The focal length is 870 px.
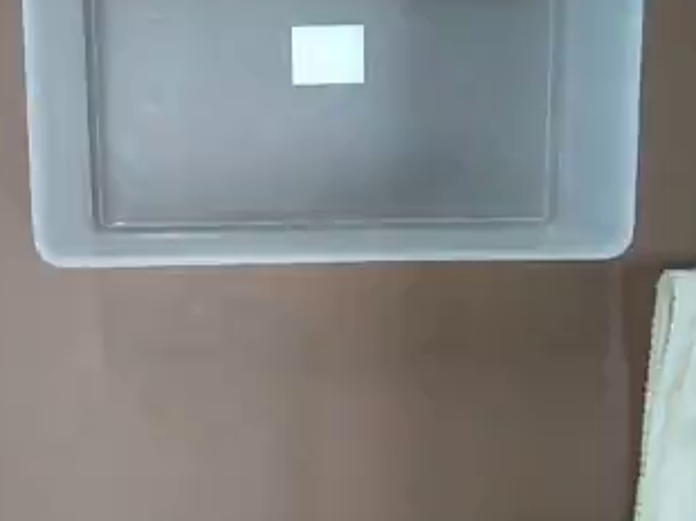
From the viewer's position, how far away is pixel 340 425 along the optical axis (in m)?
0.583

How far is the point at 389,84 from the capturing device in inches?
22.40

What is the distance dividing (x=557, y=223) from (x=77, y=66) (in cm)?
31.7

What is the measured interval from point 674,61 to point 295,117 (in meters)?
0.243

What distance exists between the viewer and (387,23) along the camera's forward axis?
1.855 ft

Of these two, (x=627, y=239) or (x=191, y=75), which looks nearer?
(x=627, y=239)

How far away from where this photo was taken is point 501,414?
23.28 inches

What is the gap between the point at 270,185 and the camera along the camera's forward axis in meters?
0.568

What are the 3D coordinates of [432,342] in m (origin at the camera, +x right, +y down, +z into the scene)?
(0.054, 0.055, 0.583)

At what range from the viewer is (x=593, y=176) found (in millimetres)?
530

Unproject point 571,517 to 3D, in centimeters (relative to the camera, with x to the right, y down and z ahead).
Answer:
(15.1, 17.6, 60.1)

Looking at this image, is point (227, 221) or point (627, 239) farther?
point (227, 221)

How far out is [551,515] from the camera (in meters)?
0.600

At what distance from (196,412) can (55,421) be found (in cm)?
9.6

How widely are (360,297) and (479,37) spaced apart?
0.182m

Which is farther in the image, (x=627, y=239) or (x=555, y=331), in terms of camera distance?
(x=555, y=331)

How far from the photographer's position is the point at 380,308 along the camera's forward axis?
1.897ft

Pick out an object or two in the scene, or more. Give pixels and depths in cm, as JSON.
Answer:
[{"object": "box", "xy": [57, 28], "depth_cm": 48.7}]
